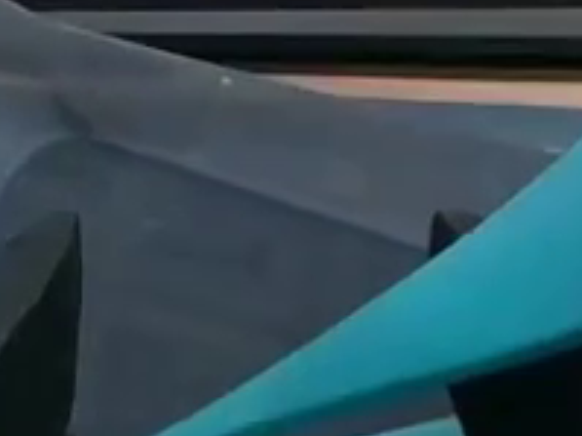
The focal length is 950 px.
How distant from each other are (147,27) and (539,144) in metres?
0.10

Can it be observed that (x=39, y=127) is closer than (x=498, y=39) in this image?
No

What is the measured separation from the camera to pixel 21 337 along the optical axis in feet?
0.25

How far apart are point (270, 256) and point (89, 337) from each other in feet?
0.15

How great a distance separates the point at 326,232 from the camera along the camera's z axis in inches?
8.08

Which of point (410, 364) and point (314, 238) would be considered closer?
point (410, 364)

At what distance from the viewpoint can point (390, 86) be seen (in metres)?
0.21

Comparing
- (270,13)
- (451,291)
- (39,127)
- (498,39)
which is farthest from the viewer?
(39,127)

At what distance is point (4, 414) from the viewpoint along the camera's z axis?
2.82 inches

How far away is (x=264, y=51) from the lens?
0.736 feet

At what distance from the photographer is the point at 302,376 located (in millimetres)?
100

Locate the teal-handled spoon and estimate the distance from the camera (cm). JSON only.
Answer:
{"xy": [545, 297], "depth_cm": 7.6}

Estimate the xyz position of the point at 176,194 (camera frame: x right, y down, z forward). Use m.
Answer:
(-0.027, -0.006, 0.221)

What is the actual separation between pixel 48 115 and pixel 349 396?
0.17 meters

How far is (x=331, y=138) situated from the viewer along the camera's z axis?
0.21 m

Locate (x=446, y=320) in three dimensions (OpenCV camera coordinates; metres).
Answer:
(0.013, 0.008, 0.084)

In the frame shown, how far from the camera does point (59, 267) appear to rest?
8.8 centimetres

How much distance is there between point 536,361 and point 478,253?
0.46 inches
